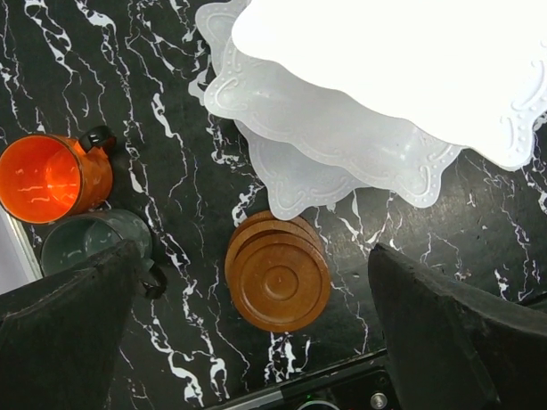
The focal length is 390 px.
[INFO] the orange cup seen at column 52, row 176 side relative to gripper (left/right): Left
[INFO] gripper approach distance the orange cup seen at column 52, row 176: 8 in
